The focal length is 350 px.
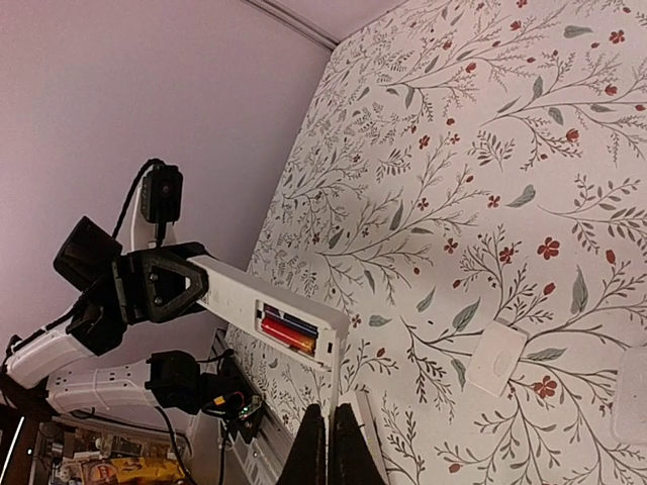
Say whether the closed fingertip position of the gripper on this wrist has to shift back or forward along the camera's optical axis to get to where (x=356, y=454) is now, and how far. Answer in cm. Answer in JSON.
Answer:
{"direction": "back", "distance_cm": 2.7}

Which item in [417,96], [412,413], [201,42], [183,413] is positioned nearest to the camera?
[412,413]

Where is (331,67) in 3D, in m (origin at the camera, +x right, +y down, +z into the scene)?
(0.014, -0.383, 0.696)

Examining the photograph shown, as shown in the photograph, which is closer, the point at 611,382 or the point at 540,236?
the point at 611,382

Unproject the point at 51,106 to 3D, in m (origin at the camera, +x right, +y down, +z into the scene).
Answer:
(-0.535, -0.263, 0.491)

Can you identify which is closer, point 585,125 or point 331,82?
point 585,125

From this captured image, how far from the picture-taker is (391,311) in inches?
12.72

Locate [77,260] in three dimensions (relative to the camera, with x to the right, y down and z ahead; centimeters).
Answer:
(-26.0, 2.0, 29.8)

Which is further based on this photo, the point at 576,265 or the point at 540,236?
the point at 540,236

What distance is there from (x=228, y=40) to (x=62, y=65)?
1.206 ft

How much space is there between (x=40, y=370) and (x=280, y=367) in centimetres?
35.9

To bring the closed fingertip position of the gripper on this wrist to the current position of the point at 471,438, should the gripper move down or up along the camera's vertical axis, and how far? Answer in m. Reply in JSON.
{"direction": "down", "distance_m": 0.090}

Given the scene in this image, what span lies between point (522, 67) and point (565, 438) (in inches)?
12.45

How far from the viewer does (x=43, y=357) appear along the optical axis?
346mm

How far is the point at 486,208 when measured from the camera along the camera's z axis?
0.878ft

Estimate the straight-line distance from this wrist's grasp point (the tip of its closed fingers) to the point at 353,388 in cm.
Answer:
25.5

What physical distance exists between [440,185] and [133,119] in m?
0.587

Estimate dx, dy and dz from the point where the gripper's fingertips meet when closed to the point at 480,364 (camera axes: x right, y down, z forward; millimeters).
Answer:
(111, 36, 127)

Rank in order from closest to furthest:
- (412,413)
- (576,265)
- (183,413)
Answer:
1. (576,265)
2. (412,413)
3. (183,413)

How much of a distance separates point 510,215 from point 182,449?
0.841 m

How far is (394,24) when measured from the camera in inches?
20.38

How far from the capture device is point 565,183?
21.0 cm

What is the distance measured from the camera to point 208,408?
472mm

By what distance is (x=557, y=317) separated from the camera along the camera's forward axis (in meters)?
0.189

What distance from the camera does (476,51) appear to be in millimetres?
329

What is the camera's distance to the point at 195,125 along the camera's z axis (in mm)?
651

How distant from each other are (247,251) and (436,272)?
1.681 feet
